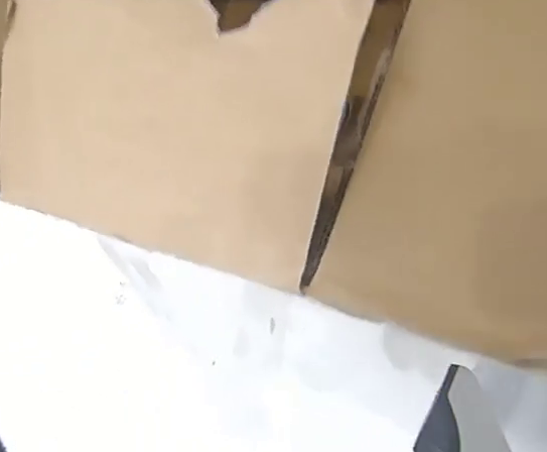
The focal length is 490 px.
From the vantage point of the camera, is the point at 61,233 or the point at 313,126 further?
the point at 61,233

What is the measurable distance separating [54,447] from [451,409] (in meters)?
0.475

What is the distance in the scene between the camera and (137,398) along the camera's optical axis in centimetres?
42.4

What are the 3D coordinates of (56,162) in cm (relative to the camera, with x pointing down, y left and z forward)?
(-4.0, 13.2, 29.6)

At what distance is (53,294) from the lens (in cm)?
49.5

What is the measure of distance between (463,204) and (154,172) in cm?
15.1

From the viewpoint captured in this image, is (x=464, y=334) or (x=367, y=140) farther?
(x=367, y=140)

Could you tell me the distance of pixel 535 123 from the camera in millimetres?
176

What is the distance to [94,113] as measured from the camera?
286 mm

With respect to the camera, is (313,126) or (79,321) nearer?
(313,126)

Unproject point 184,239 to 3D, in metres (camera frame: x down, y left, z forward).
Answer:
(0.006, 0.044, 0.240)

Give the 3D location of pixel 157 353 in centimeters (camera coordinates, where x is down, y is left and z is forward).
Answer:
(11.5, 10.6, 42.7)

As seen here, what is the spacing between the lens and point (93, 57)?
28.8 centimetres

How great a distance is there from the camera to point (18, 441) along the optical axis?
0.470 metres

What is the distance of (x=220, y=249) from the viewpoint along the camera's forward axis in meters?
0.231

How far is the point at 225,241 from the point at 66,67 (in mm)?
157

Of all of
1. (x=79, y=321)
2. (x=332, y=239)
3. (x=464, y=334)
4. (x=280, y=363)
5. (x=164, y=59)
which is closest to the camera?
(x=464, y=334)

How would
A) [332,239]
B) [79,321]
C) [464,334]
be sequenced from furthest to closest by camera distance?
1. [79,321]
2. [332,239]
3. [464,334]

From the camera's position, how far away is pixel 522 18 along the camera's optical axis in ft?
0.632

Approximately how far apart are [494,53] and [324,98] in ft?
0.210

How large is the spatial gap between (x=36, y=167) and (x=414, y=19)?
0.224 m

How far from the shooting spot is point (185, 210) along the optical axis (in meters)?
0.244

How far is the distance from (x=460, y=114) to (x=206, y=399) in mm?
300
